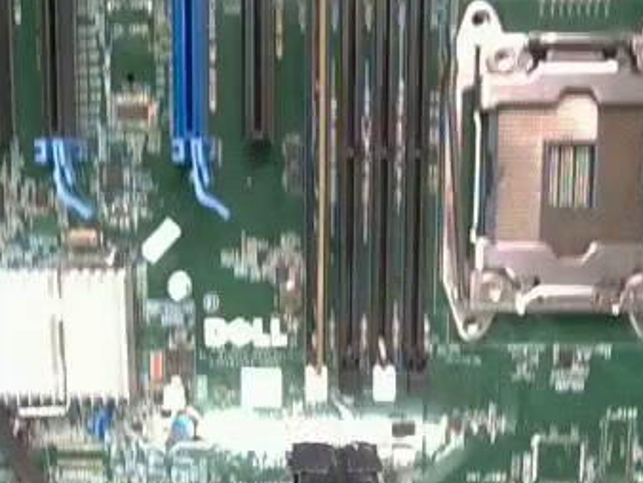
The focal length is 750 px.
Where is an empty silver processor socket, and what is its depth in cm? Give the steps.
Position in the image: (571, 172)
Edge pixels: (566, 312), (571, 33)
Apparent size = sqrt((571 - 566)^2 + (312 - 33)^2) = 279 px
Physical size: about 8.6 cm
Distance = focal length * physical size / apparent size = 750 * 8.6 / 279 = 23.1 cm
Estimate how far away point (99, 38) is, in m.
0.234
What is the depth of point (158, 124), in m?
0.237
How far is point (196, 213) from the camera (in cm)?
23.9
